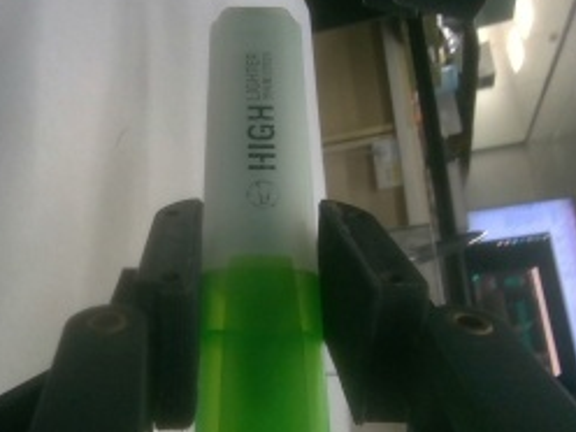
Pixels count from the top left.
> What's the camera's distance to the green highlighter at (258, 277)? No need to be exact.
About 3 inches
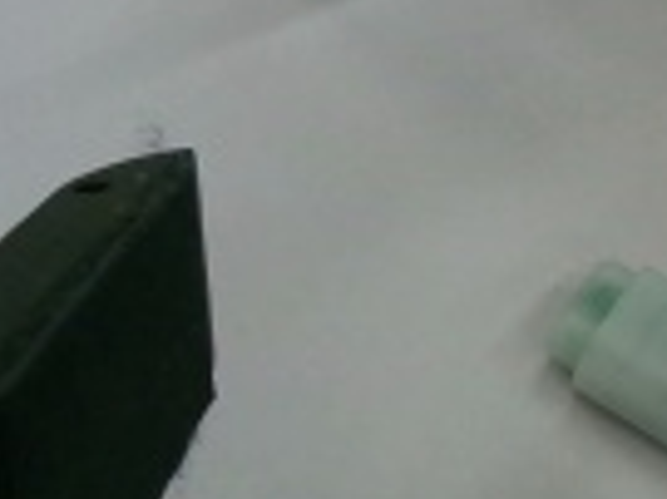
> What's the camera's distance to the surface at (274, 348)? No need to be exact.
About 7 inches
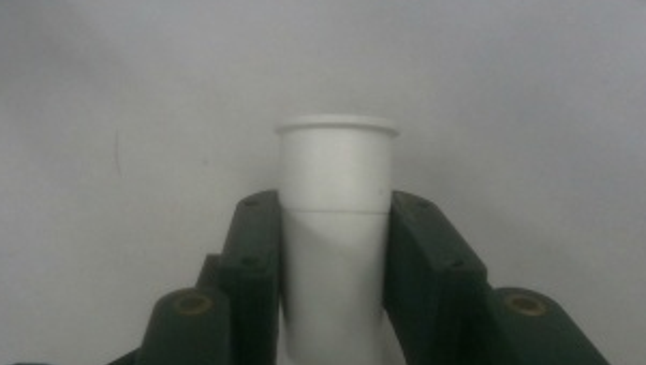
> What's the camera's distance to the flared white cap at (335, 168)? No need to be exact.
About 3 inches
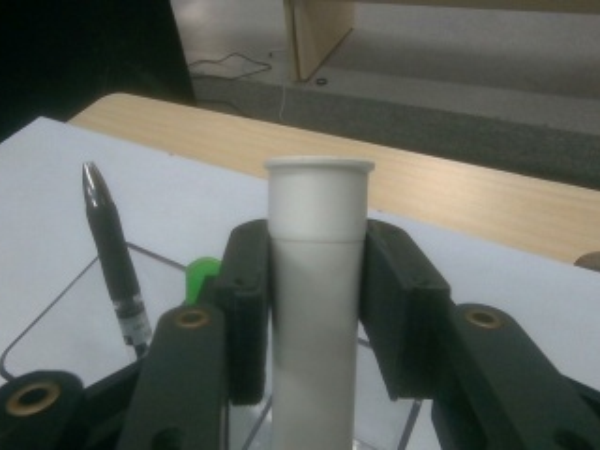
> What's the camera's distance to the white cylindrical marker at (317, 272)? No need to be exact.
About 3 inches
